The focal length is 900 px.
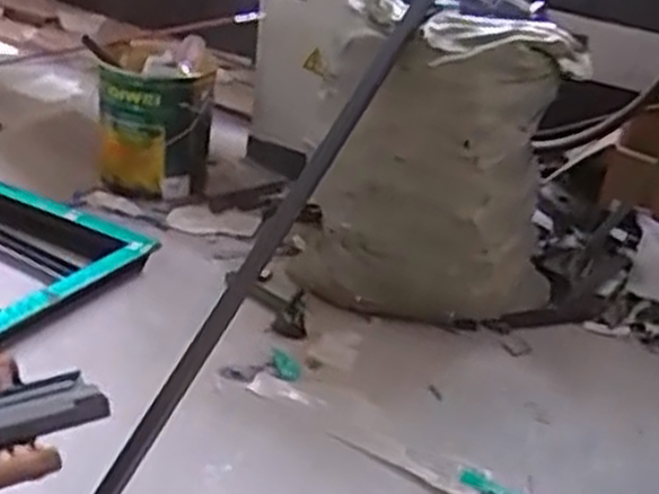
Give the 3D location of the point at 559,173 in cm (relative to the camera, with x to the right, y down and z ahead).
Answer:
(63.6, -20.5, 247.8)

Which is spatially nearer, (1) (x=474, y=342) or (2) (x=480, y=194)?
(2) (x=480, y=194)

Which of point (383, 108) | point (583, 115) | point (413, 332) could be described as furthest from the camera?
point (583, 115)

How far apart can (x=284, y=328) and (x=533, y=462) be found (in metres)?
0.540

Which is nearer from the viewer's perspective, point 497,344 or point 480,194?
point 480,194

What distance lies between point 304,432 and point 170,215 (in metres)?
0.831

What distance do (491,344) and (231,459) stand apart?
63.6 cm

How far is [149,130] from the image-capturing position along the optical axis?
217.1 centimetres

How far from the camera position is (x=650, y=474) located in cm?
148.7

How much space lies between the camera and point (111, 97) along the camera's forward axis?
2.179 m

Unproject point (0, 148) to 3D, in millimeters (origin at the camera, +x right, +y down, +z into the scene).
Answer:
(-915, -275, 2517)

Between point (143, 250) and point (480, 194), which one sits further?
point (143, 250)

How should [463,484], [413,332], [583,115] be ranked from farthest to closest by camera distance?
[583,115] > [413,332] > [463,484]

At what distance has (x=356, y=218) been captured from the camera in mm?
1772

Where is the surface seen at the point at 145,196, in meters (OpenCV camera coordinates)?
(-0.461, -0.126, 2.261)

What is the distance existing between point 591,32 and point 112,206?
119.0cm

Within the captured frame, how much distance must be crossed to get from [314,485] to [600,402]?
2.086 feet

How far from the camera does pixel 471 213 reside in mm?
1683

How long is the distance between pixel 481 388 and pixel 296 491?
1.550 feet

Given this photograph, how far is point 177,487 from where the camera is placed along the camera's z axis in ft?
4.591

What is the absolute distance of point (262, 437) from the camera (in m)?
1.526

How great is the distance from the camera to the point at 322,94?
183.1cm

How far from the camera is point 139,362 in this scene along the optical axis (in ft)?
5.455
